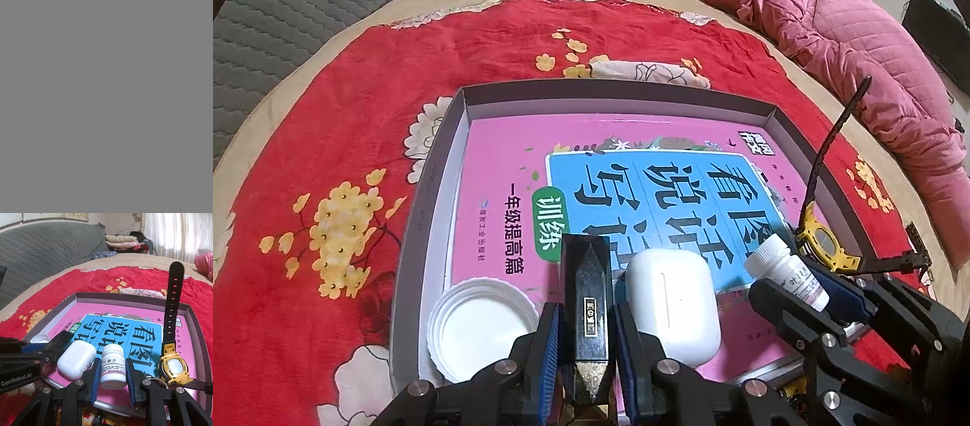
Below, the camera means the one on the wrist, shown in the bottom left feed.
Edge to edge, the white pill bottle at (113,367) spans 24 mm.
